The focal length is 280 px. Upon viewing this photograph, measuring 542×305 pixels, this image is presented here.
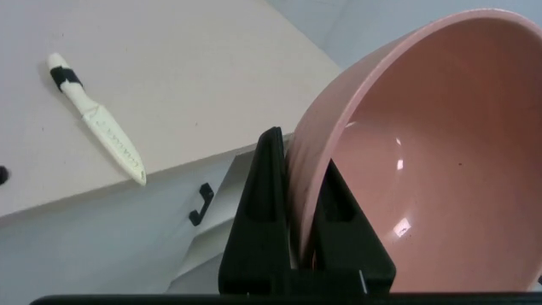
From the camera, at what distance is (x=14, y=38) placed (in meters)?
0.354

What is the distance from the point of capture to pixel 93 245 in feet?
1.176

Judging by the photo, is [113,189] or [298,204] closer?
[298,204]

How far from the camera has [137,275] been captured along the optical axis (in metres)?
0.547

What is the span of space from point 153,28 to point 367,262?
0.573 metres

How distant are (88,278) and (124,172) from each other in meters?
0.255

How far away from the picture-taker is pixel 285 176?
0.095 metres

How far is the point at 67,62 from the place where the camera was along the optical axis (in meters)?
0.361

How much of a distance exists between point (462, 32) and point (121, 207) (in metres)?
0.357

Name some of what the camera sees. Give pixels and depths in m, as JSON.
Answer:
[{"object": "cream knife", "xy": [96, 122], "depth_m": 0.302}]

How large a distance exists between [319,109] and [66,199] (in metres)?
0.255

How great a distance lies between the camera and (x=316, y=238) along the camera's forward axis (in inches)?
2.92

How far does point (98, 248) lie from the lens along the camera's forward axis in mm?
372

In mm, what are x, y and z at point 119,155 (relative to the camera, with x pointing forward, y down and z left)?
(288, 4, 156)

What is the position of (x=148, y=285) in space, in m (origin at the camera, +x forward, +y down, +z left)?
(0.638, 0.307, 0.283)

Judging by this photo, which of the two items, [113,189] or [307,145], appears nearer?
[307,145]

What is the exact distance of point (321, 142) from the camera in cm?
8.3

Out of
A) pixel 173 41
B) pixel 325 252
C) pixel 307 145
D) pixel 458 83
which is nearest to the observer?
pixel 325 252
